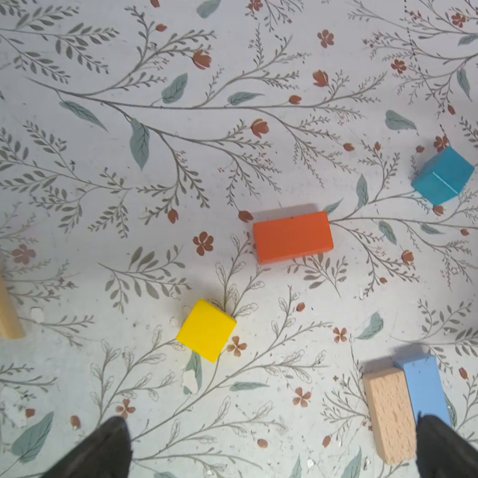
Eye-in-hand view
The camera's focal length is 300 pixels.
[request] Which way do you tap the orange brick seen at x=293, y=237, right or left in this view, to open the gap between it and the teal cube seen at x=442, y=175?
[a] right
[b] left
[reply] b
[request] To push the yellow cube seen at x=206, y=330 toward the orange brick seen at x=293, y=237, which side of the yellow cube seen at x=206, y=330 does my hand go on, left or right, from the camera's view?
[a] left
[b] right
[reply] a
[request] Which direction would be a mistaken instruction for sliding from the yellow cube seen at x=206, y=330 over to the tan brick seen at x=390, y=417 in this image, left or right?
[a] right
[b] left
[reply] b
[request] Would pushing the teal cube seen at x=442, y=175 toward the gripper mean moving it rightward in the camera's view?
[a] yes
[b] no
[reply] b
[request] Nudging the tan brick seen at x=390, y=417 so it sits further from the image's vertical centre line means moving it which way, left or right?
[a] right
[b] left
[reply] a
